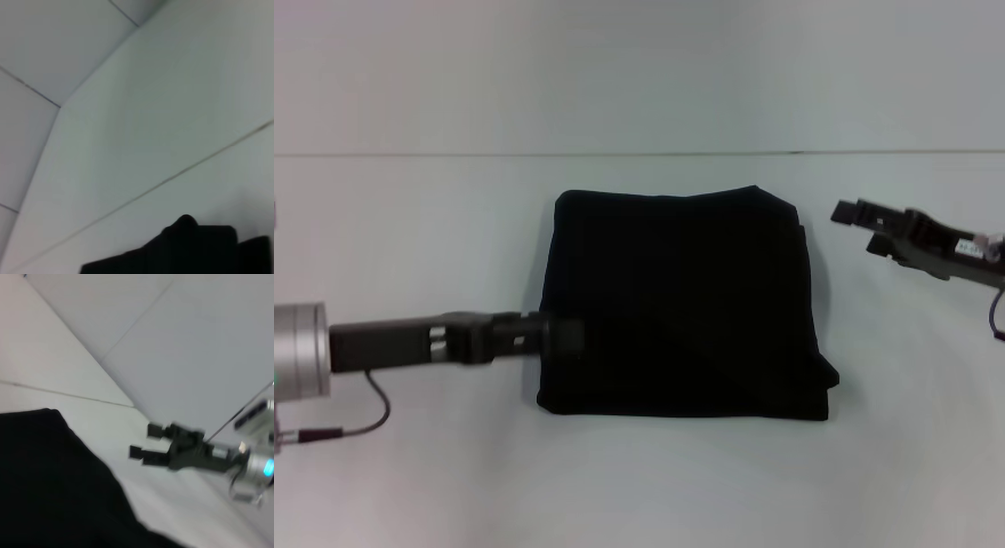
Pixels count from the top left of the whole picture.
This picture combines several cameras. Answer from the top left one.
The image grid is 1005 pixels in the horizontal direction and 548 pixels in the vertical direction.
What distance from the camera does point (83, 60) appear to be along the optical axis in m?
1.075

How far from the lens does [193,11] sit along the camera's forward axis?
70.9 centimetres

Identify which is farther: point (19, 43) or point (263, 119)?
point (19, 43)

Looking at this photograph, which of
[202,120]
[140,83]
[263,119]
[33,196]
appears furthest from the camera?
[33,196]

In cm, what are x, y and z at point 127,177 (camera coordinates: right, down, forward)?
(-1.4, 6.3, 53.4)

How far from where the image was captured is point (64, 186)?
753 millimetres

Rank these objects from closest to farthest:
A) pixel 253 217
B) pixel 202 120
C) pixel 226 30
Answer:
pixel 253 217 < pixel 202 120 < pixel 226 30

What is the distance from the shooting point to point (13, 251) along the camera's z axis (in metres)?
0.800

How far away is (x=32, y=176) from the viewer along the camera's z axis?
1.027 meters

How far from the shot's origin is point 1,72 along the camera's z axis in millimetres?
1110

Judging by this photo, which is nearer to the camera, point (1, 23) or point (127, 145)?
point (127, 145)

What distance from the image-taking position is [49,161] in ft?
3.149

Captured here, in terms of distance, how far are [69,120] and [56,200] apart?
13.21 inches

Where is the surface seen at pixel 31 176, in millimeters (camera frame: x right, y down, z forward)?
(-311, 115, 1022)

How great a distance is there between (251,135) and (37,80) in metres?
0.921

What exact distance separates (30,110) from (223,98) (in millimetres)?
820

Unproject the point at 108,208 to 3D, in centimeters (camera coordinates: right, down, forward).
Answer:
(-4.5, 11.0, 53.5)

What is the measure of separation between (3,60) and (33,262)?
68.2cm

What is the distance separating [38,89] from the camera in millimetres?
1169

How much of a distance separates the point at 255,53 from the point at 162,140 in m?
0.174

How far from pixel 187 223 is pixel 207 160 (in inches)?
4.72

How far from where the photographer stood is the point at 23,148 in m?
1.045

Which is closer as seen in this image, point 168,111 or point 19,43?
point 168,111
